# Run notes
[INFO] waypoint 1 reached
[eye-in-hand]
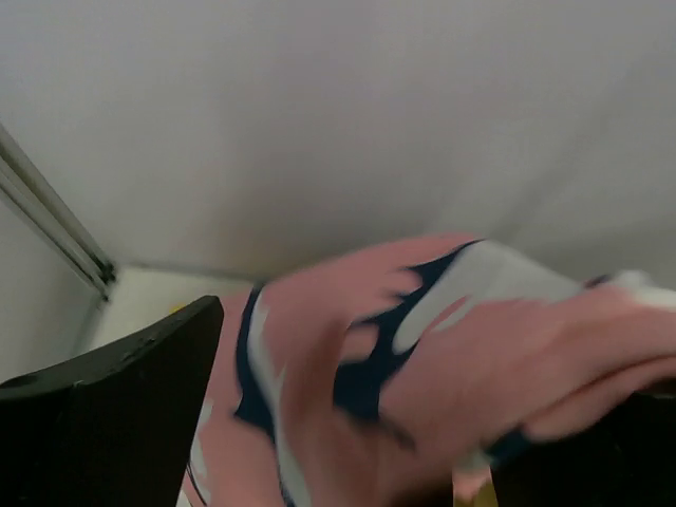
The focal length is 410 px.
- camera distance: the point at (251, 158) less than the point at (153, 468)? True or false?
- False.
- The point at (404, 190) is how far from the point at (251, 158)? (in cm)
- ~13.1 centimeters
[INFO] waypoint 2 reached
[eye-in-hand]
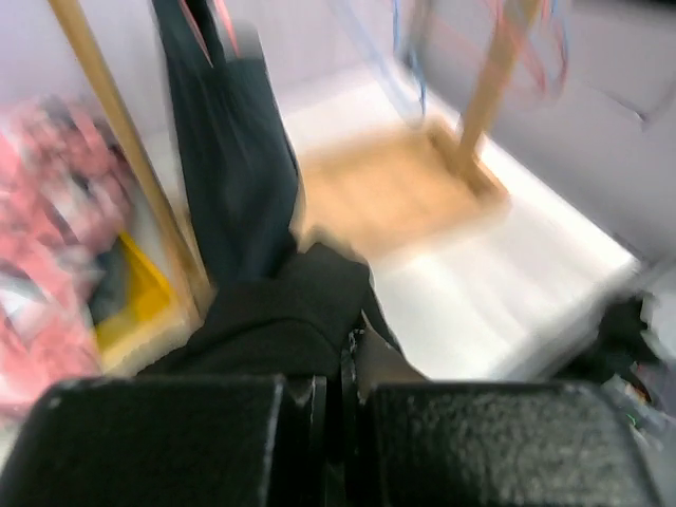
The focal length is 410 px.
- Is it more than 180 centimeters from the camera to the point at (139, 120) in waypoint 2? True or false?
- False.
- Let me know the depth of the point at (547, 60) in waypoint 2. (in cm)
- Depth: 78.2 centimeters.
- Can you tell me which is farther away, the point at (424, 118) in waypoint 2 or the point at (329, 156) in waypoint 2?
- The point at (424, 118) in waypoint 2 sits farther back.
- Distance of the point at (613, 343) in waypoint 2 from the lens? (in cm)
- The depth is 52.1 centimeters.
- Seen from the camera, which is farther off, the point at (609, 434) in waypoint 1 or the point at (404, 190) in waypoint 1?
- It would be the point at (404, 190) in waypoint 1.
